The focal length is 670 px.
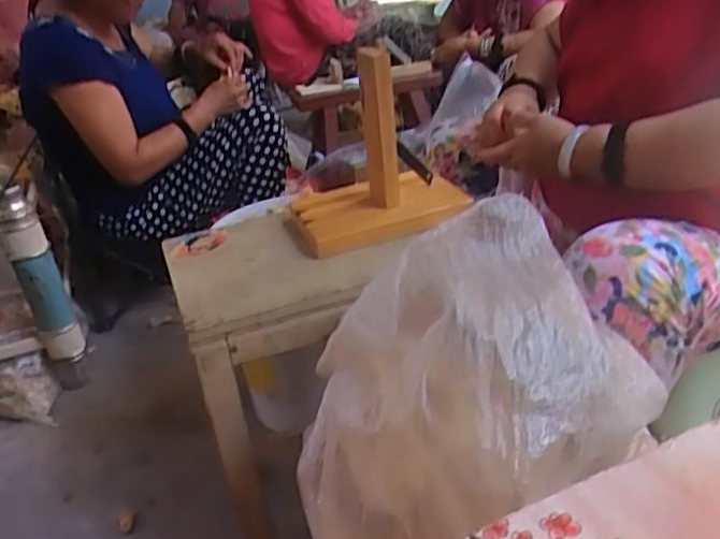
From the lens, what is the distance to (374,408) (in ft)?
1.980

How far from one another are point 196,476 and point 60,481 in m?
0.294

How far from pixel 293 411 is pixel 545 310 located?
2.428ft

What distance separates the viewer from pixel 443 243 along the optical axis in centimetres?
68.4

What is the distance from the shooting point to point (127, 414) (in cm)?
130.7

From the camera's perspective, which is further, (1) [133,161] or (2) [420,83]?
(2) [420,83]

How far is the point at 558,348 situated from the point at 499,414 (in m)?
0.083

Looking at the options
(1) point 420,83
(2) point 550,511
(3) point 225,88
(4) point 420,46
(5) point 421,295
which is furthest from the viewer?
(4) point 420,46

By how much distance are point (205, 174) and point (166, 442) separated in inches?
24.56

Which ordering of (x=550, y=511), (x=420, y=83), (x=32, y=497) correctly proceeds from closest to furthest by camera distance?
(x=550, y=511) < (x=32, y=497) < (x=420, y=83)

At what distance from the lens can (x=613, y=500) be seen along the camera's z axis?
16.44 inches

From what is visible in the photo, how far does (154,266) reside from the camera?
5.378 feet

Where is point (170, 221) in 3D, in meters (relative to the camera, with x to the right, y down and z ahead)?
(-0.453, -0.114, 1.600)

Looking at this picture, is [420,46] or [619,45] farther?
[420,46]

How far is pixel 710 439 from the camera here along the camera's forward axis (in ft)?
1.487

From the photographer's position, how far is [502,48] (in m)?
1.930

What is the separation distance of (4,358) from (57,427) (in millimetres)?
202

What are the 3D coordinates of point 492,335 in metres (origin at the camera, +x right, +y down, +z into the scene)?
(0.114, 0.057, 0.574)

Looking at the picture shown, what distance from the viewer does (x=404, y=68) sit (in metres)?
2.014

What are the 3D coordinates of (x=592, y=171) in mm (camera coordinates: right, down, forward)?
(298, -126, 858)

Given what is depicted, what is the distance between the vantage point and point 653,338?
71.1cm

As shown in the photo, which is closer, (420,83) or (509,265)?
(509,265)

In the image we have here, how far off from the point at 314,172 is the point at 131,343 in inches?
26.33
